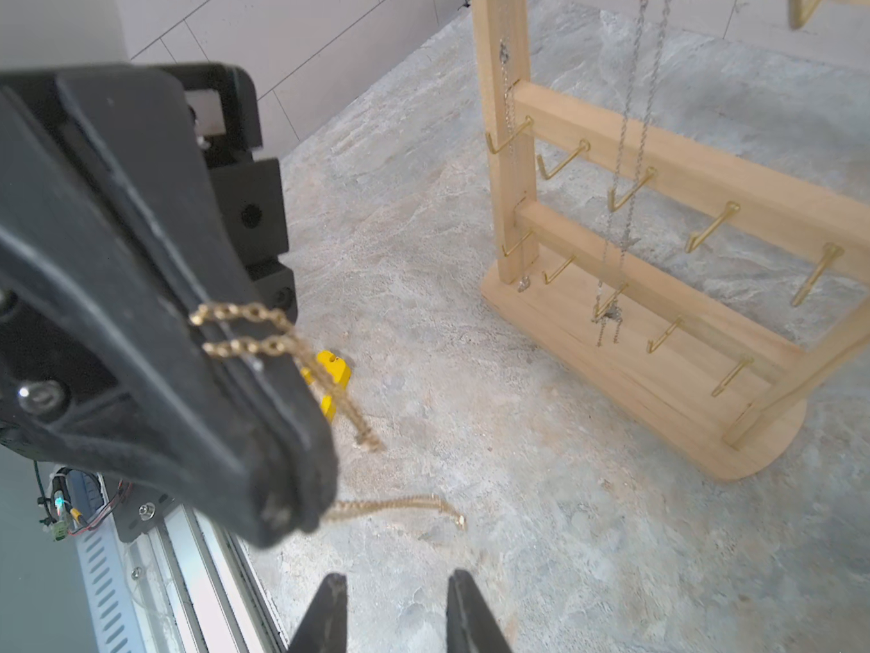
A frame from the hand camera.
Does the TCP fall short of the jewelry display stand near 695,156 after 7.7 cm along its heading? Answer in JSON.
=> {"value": true}
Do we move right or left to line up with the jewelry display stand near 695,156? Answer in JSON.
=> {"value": "right"}
